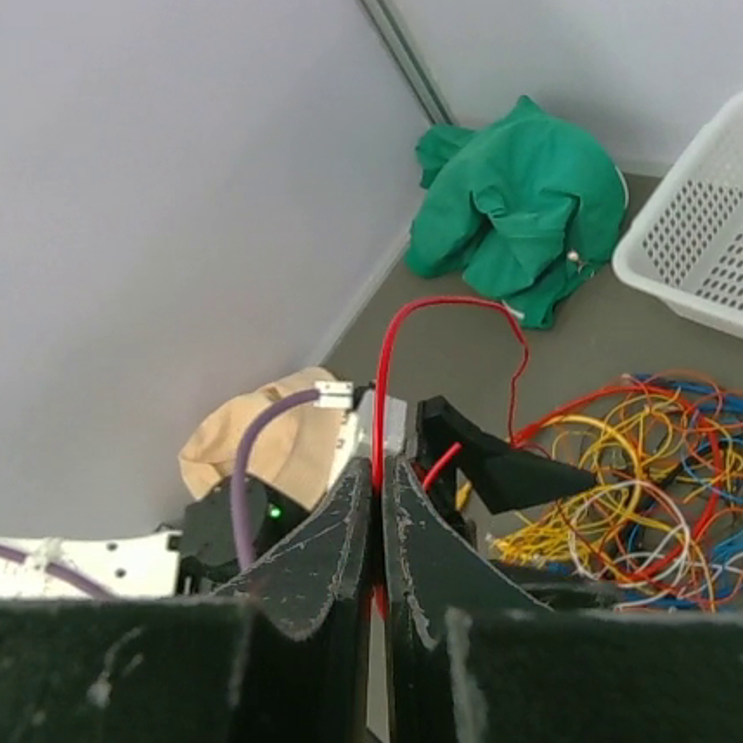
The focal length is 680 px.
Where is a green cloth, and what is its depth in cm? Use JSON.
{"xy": [525, 198], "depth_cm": 75.5}
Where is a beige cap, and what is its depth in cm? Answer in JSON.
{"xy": [295, 449], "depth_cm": 83.5}
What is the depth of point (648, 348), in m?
0.715
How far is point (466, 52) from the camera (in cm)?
90.1
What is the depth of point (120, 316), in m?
0.812
